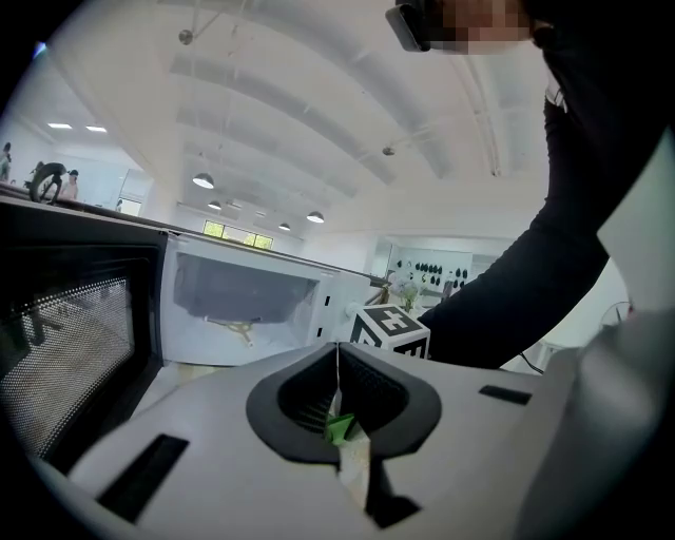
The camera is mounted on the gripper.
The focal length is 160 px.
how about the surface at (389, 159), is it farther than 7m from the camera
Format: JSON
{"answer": false}
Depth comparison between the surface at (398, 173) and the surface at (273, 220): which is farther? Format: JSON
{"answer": "surface at (273, 220)"}
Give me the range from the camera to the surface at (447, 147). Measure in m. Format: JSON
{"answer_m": 2.13}
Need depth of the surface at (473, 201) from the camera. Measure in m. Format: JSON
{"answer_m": 2.38}
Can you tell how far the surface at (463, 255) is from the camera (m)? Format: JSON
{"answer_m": 3.79}
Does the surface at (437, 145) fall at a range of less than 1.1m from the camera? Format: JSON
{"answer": false}
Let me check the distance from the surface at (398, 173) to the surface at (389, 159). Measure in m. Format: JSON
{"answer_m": 0.47}
